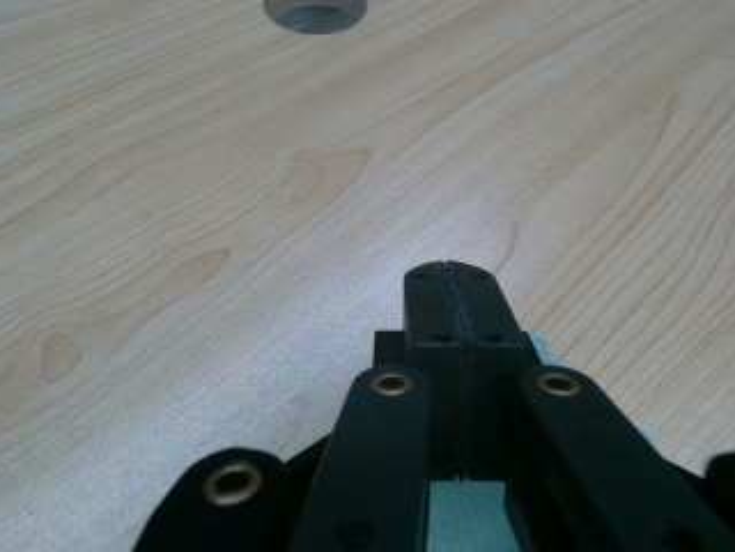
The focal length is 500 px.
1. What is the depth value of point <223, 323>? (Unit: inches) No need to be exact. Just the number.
6
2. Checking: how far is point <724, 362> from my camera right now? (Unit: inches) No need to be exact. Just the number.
6
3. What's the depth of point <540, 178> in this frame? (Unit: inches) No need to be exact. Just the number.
8
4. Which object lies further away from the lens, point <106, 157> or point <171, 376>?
point <106, 157>
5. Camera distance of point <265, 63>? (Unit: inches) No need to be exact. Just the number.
9
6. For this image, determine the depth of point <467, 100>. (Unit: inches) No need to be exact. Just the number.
8
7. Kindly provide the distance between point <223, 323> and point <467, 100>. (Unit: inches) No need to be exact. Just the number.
5
